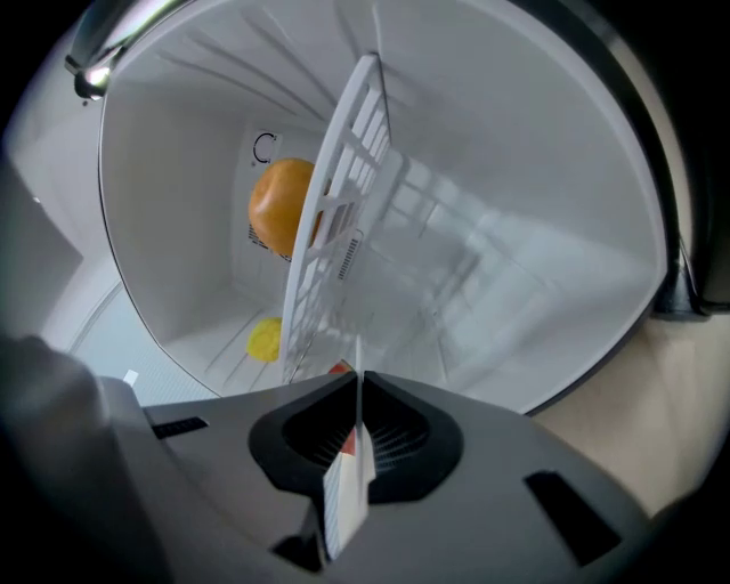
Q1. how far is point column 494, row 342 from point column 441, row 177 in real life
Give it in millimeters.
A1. 200

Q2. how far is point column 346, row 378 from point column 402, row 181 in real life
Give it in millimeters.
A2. 227

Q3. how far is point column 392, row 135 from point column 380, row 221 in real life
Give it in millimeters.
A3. 115

